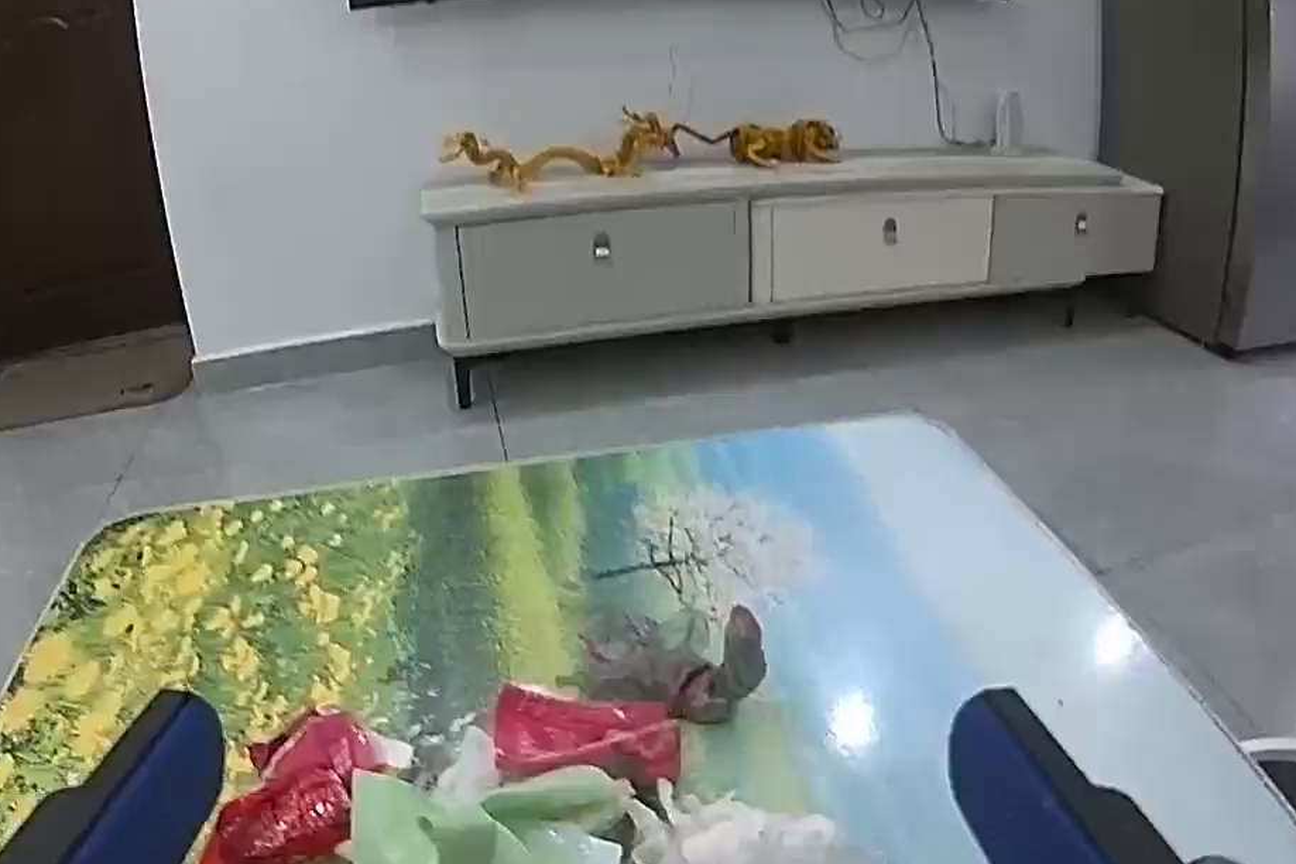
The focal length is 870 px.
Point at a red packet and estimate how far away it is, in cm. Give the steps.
Pixel: (532, 727)
Edge pixels: (492, 730), (679, 741)
Size in pixels = sqrt((679 - 492)^2 + (741 - 730)^2) = 187 px
Real size: about 7.0 cm
Depth = focal length * real size / size in pixels = 870 * 7.0 / 187 = 32.6 cm
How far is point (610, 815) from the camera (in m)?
0.281
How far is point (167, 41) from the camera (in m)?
1.579
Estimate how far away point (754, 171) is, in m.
1.761
